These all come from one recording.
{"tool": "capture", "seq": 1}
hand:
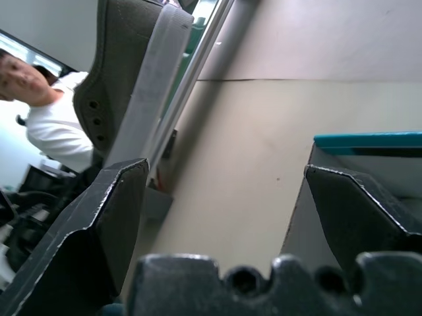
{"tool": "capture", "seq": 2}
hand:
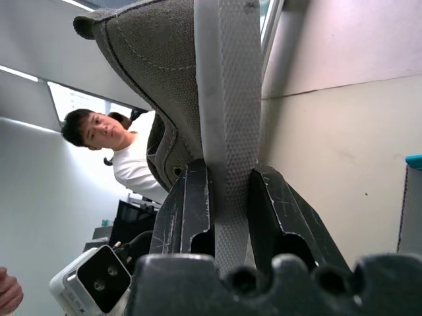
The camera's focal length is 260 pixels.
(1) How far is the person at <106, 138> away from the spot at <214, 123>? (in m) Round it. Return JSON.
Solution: {"value_m": 1.06}
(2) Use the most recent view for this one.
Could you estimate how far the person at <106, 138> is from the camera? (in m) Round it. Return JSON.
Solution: {"value_m": 1.05}
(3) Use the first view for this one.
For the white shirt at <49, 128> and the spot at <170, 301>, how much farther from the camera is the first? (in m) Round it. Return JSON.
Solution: {"value_m": 0.95}
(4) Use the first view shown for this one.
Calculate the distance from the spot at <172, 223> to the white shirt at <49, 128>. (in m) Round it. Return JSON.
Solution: {"value_m": 0.86}
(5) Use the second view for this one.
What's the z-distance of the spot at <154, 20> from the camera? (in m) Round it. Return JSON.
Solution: {"value_m": 0.10}
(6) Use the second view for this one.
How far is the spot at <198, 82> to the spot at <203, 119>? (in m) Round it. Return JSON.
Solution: {"value_m": 0.01}
